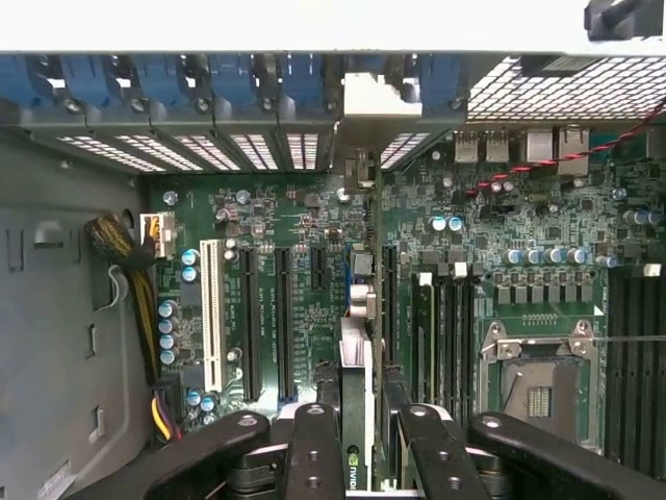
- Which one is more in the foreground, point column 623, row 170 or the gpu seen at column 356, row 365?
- The gpu seen at column 356, row 365.
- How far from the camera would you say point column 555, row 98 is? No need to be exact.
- About 17 cm.
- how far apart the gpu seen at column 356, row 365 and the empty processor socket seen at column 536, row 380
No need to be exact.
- About 17 cm.
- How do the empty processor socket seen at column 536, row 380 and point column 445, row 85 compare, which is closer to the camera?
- Point column 445, row 85.
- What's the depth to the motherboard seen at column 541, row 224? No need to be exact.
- About 25 cm.
